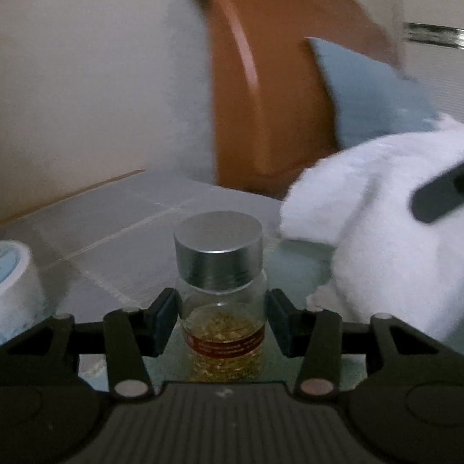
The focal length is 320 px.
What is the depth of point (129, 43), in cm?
47.2
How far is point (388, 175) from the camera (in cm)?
15.5
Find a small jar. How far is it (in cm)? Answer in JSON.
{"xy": [221, 284], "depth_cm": 12.2}
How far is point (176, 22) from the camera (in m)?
0.528
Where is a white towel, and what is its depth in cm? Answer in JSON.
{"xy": [426, 274], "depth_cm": 13.3}
